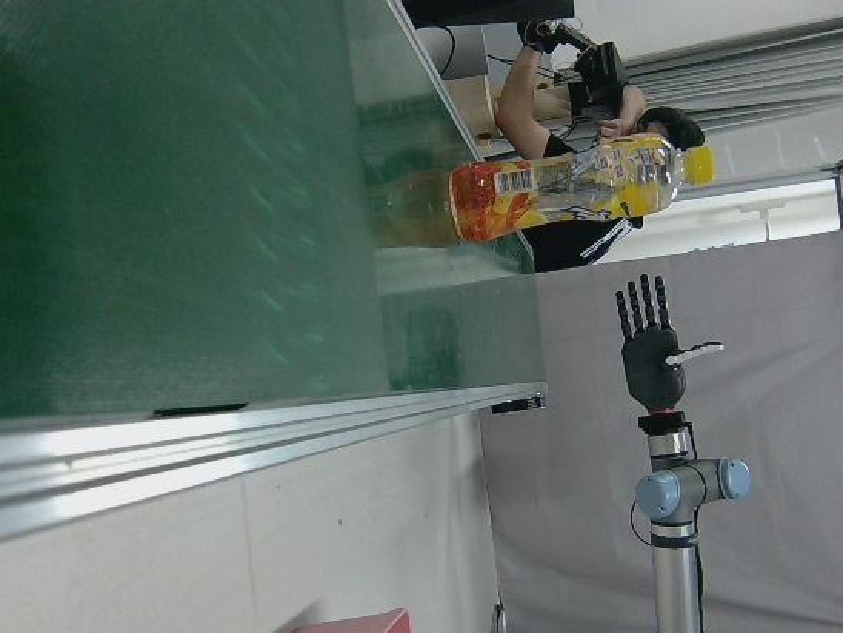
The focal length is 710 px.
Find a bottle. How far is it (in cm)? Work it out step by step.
Position in the image: (517, 185)
Endpoints: (576, 152), (588, 219)
Span in the image = √((588 − 576)² + (219 − 152)²) = 68 px
Physical span ≈ 6.2 cm
Distance = focal length × physical span ÷ span in the image = 710 × 6.2 ÷ 68 = 64.7 cm
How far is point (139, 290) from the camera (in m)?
0.169
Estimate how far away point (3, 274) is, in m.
0.132
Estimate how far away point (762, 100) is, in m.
2.784
